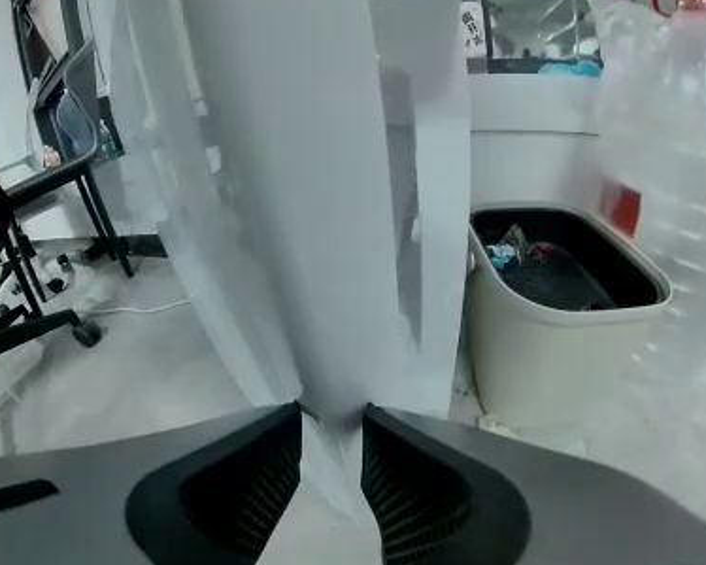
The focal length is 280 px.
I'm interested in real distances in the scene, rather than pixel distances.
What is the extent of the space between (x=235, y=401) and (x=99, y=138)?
0.879m

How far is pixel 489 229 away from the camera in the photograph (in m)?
0.388

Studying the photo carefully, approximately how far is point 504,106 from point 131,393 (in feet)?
2.596

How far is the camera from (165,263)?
85.7cm

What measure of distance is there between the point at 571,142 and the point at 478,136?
0.498 ft

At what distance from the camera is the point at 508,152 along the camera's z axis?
412 mm

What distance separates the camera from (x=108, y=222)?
72.1cm

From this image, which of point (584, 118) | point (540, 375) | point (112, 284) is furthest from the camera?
point (112, 284)

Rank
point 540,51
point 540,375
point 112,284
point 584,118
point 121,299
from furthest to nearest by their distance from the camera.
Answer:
1. point 112,284
2. point 121,299
3. point 540,51
4. point 584,118
5. point 540,375

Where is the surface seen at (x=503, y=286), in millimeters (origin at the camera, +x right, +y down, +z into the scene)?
(123, 4, 220)

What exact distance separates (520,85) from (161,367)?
778mm

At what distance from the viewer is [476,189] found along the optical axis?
457mm

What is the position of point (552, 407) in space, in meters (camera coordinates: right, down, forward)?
(0.206, 0.130, 0.252)

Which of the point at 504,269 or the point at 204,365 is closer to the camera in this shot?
the point at 504,269

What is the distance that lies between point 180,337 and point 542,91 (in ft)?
2.578

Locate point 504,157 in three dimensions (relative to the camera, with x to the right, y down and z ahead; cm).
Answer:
(25.3, -20.3, 41.8)

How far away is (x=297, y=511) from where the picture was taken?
25.4 cm

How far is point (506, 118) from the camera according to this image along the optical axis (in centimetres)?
38.7

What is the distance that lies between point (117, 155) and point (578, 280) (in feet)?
3.981

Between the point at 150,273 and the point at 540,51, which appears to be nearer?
the point at 540,51

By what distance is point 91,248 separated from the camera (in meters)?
1.045

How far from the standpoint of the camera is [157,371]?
448 mm
